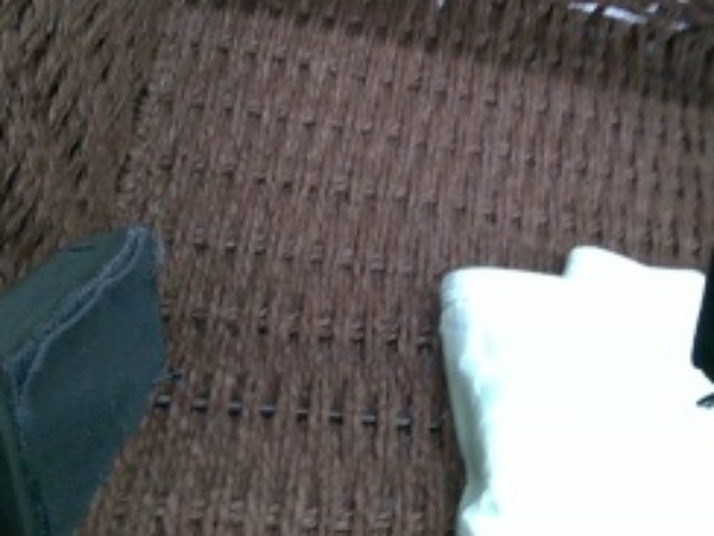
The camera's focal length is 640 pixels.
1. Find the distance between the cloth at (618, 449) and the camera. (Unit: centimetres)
18.7 cm
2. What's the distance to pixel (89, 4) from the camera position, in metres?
0.158 m
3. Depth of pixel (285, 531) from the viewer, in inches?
7.3 in
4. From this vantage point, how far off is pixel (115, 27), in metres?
0.178 m
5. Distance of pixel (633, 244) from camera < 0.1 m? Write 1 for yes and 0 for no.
0
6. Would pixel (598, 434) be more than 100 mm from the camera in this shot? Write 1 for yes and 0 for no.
1
